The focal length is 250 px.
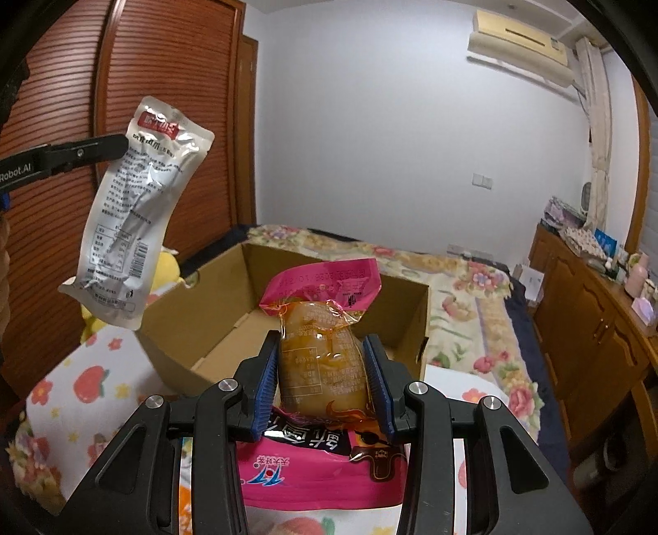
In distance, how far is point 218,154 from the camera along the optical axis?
1043 millimetres

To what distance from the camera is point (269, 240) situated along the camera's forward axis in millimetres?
1287

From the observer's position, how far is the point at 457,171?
1.602 m

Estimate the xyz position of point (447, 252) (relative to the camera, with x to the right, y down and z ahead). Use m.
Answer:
(1.041, -0.166, 1.925)

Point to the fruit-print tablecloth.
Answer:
(82, 391)

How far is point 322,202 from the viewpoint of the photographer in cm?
211.8

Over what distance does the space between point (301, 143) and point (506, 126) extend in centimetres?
167.2

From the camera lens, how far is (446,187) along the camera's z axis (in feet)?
5.555

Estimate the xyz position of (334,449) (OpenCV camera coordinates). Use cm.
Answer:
(0.4, 6.2, 7.3)

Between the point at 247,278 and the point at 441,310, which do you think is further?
the point at 441,310

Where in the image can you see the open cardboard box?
[415, 313]

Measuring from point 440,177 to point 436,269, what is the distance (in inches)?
37.02

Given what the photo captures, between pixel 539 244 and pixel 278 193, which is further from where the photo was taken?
pixel 278 193

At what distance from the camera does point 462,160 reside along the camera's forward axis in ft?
5.076

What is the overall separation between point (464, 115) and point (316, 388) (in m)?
2.038

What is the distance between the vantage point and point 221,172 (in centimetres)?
110.6

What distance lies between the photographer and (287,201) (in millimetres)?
2229

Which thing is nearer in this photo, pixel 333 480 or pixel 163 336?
pixel 333 480

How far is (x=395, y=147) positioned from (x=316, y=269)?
191.1 cm

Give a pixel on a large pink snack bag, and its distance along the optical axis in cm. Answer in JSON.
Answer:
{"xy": [313, 473], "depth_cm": 6.5}

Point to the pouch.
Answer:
(136, 210)
